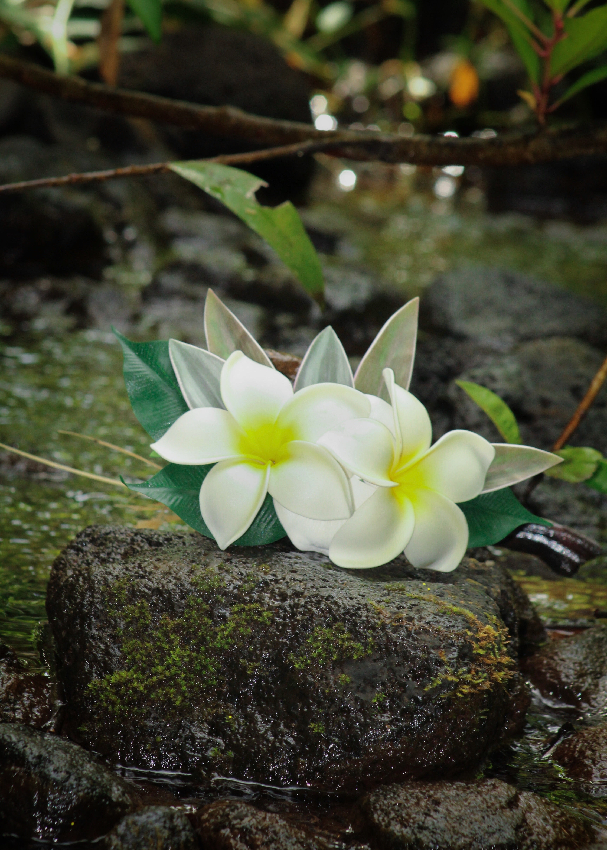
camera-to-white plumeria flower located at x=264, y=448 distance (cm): 44.6
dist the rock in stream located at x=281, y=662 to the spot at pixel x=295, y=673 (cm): 0.7
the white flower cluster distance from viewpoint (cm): 43.0
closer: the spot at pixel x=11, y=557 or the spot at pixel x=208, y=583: spot at pixel x=208, y=583
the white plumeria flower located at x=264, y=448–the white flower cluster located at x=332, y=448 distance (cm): 3.0
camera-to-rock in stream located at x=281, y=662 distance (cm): 43.9
